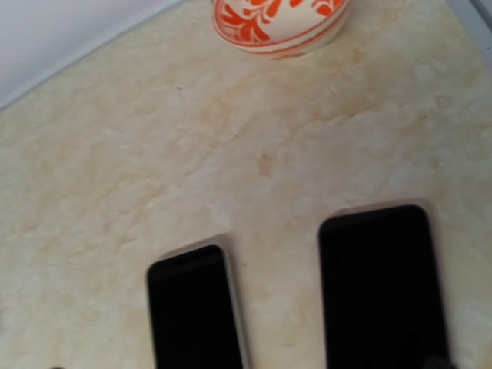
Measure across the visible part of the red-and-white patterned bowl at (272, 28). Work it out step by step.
Real size ≈ 9.4 cm
Edge pixels: (215, 29), (340, 29)
Size in the image = 340 − 215 = 125 px
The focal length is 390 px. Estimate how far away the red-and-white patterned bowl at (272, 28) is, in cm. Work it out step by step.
Depth = focal length × real size ÷ size in the image = 390 × 9.4 ÷ 125 = 29.3 cm
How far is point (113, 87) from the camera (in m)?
0.413
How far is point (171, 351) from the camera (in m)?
0.260
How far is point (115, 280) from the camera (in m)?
0.314
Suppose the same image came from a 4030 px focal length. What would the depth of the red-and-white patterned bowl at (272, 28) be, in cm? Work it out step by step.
Depth = focal length × real size ÷ size in the image = 4030 × 9.4 ÷ 125 = 303.1 cm
